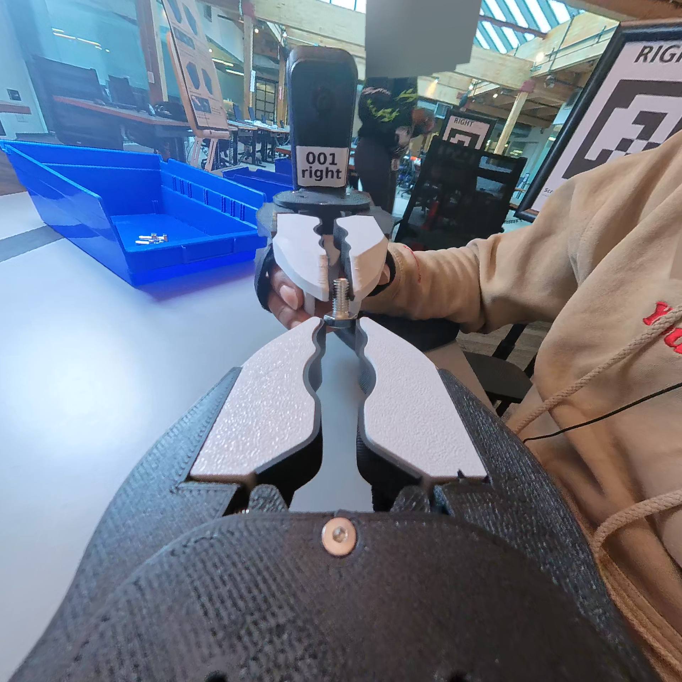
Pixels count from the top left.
distance camera to the spot at column 314, row 570 (inches) = 1.8
lens-to-spot at column 169, row 369 distance (inches) = 9.9
farther item, the spot at column 290, row 83 vs the spot at column 286, row 352 = spot at column 290, row 83
